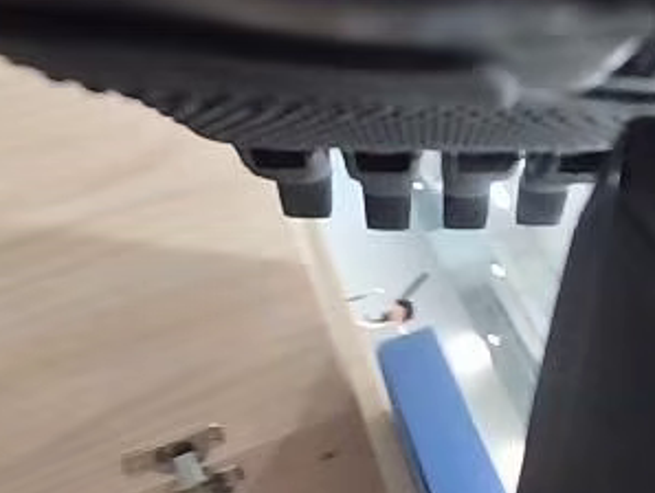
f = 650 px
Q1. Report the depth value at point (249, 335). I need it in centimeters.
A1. 36.5

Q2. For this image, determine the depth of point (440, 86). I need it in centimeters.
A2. 6.1

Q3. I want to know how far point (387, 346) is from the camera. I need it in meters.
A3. 0.348

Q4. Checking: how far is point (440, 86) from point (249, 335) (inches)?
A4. 12.4

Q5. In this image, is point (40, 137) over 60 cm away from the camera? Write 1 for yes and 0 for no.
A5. 0

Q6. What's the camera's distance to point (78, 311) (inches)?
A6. 13.0

